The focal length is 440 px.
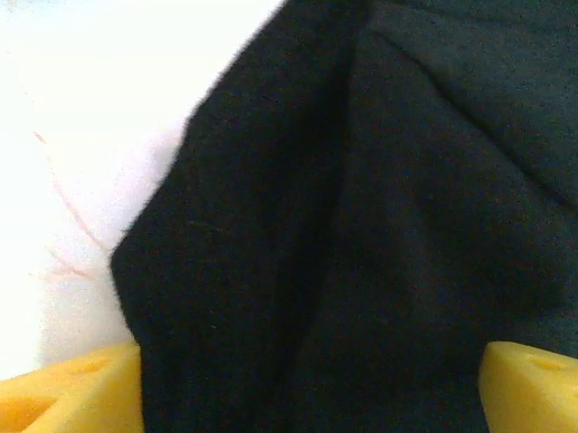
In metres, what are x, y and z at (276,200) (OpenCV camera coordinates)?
(-0.002, -0.003, 0.090)

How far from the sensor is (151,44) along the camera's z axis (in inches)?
3.43

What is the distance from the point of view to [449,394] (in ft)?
0.327

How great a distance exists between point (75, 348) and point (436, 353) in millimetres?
76

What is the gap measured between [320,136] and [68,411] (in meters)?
0.064

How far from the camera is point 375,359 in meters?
0.093

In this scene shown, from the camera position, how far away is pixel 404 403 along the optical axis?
9.8 cm

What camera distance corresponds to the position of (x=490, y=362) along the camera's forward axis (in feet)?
0.288

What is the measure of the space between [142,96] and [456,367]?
0.090m

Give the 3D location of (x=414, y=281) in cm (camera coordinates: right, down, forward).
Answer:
(2.6, 1.3, 8.9)

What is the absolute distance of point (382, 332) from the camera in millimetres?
92

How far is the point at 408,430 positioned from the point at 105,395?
2.55 inches

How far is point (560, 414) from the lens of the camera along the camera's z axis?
0.208ft

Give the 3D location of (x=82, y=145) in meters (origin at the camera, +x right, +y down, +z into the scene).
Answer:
(-0.040, -0.014, 0.088)

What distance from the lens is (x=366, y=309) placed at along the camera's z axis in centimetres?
9.2

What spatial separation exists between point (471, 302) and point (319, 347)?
3.4 cm

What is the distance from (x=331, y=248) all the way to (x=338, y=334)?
18 mm

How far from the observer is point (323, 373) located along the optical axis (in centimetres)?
9.4
